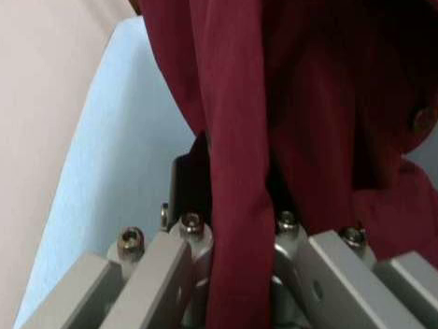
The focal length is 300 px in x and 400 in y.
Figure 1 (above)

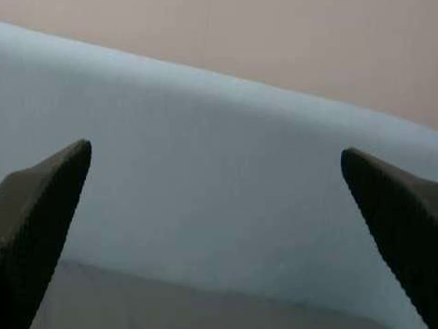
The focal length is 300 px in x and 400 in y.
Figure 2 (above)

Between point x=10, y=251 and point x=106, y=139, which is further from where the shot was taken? point x=106, y=139
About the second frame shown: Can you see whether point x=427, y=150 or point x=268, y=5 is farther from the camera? point x=268, y=5
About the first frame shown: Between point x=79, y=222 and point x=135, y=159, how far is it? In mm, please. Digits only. 136
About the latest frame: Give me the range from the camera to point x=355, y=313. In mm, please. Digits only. 445
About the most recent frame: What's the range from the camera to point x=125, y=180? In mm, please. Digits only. 359
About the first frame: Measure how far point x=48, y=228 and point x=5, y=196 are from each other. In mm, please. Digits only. 79
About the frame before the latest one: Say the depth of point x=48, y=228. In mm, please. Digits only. 498
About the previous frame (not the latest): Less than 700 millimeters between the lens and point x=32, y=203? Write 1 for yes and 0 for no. 1
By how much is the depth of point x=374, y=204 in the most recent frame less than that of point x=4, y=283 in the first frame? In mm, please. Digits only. 338
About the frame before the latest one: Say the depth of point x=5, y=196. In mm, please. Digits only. 465
